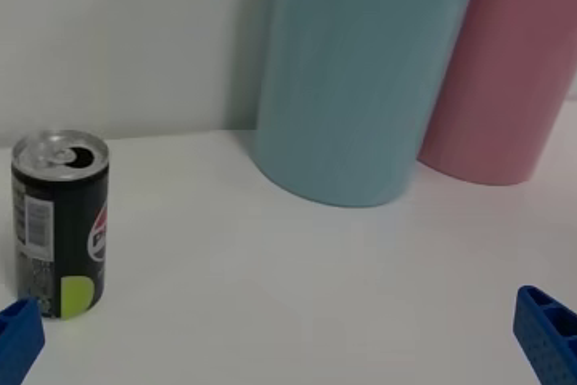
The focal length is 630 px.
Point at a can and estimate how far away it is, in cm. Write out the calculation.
Position in the image: (63, 225)
Endpoints: (60, 132), (60, 318)
Size in the image = 318 - 132 = 186 px
Real size: about 11.1 cm
Distance = focal length * real size / size in the image = 630 * 11.1 / 186 = 37.6 cm
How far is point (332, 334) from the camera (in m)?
0.40
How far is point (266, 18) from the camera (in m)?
0.59
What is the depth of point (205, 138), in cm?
60.9
